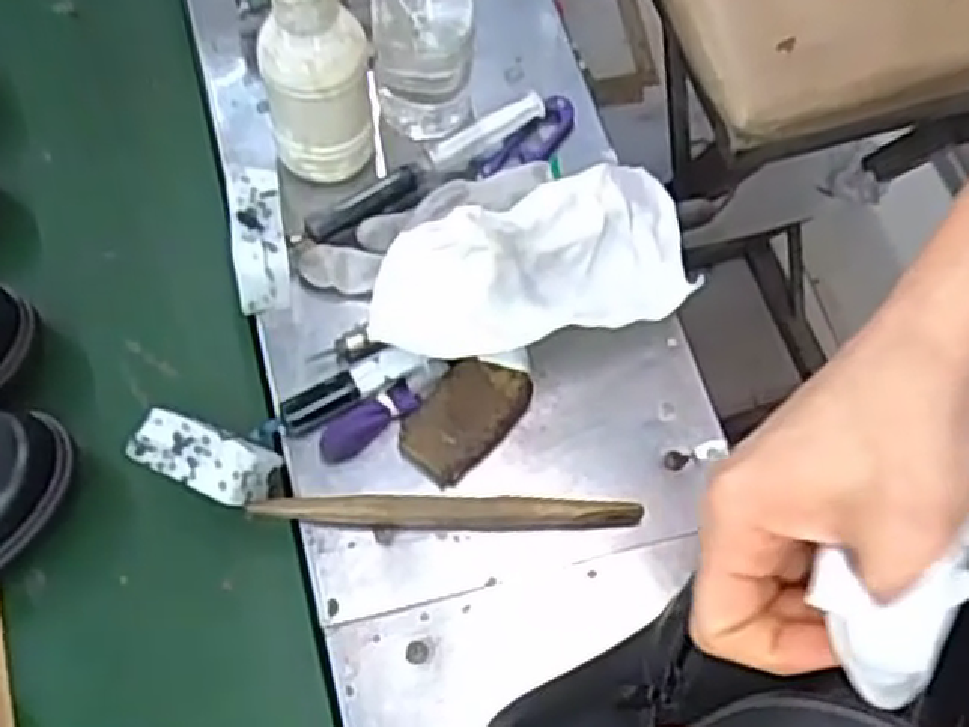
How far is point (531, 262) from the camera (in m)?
0.562
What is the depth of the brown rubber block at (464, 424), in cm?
59.4
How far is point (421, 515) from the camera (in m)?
0.569
